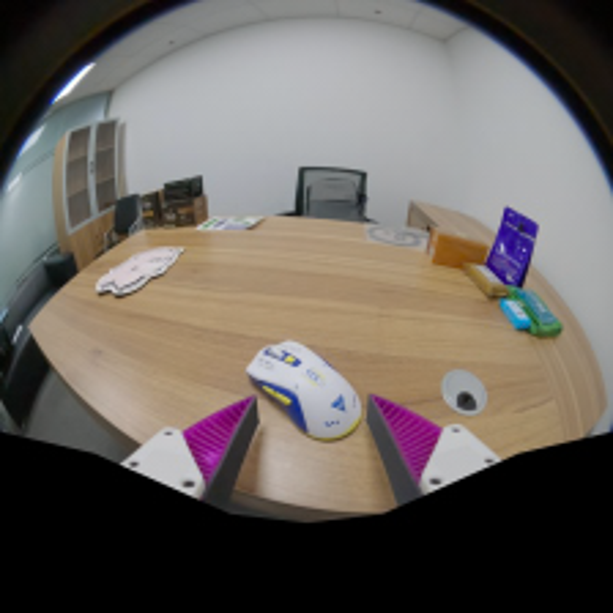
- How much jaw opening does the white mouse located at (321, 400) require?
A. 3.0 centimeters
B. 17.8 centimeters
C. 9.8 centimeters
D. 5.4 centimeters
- D
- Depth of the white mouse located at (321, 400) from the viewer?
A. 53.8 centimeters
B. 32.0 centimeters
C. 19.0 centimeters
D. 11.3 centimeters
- C
